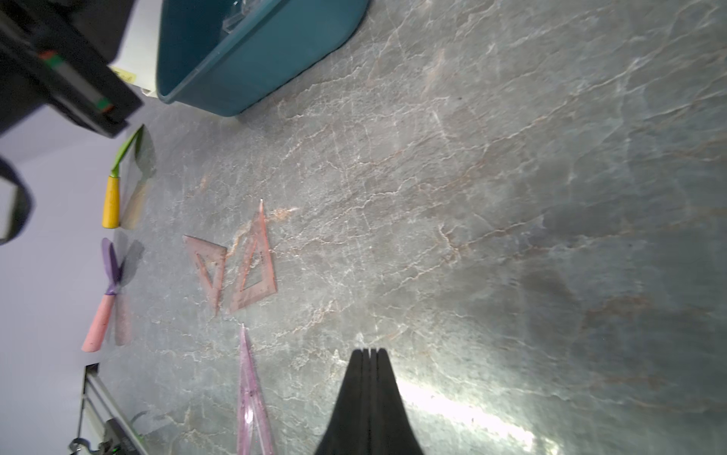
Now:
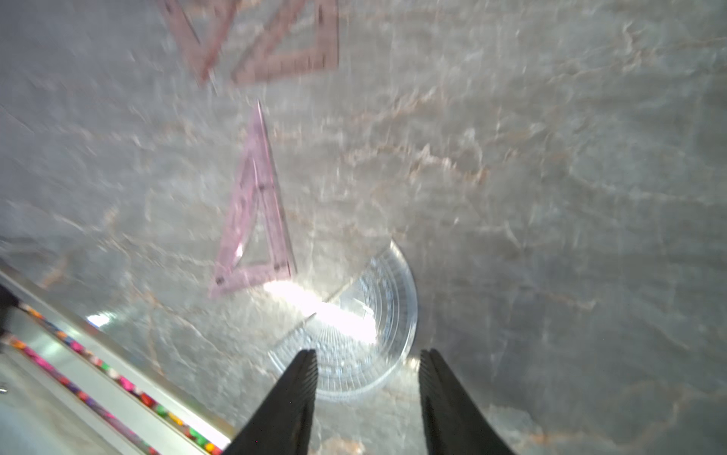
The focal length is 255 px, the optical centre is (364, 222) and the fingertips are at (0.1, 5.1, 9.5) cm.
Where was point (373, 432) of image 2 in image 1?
out of view
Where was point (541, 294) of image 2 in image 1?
out of view
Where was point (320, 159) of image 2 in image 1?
[279, 366]
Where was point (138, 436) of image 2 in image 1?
out of view
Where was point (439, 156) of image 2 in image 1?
[345, 359]
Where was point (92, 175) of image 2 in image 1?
[178, 383]
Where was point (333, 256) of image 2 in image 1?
[299, 451]
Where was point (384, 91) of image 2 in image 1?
[304, 307]
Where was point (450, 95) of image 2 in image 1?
[341, 305]
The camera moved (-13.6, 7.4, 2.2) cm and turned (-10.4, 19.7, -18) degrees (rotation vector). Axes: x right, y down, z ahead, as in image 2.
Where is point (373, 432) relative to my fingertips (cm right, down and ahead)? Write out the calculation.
Match in image 1: out of view, so can't triangulate
Estimated depth ≈ 14.6 cm
Right of the camera ≈ 0.5 cm
Down from the camera ≈ 11.2 cm
Offset = (right, down, depth) - fingertips = (0.5, 11.2, 14.6) - (0.1, 5.1, 9.5) = (0.4, 6.1, 5.1) cm
Is that point where the fingertips would close? no
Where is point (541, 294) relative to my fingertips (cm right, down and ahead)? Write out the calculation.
Match in image 1: out of view, so can't triangulate
Estimated depth ≈ 13.2 cm
Right of the camera ≈ 9.2 cm
Down from the camera ≈ 3.5 cm
Offset = (right, down, depth) - fingertips = (9.2, 3.5, 13.2) - (0.1, 5.1, 9.5) = (9.1, -1.6, 3.7) cm
Is that point where the fingertips would close? no
